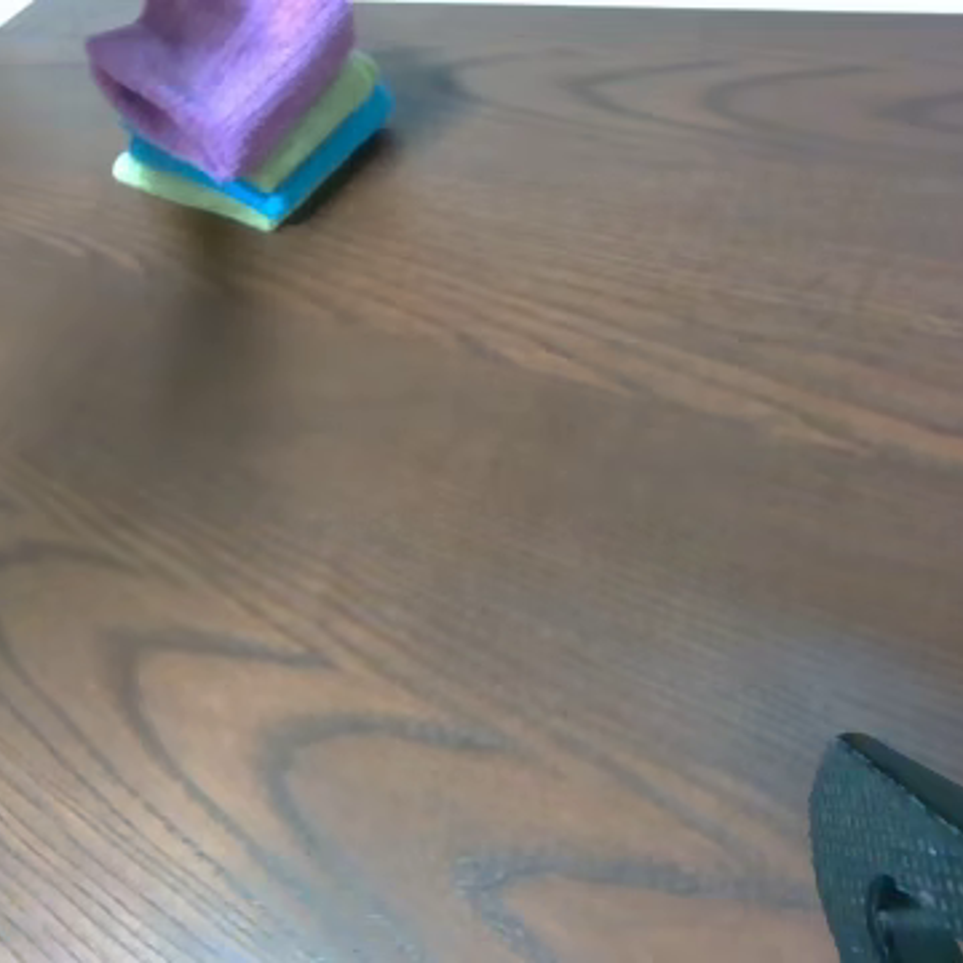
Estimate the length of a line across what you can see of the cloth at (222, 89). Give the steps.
Real span ≈ 14.4 cm
Opposite edges: (102, 89), (325, 89)
Apparent span = 325 − 102 = 223 px
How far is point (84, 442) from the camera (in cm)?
49.8
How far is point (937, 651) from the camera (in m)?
0.310
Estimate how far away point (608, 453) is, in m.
0.399
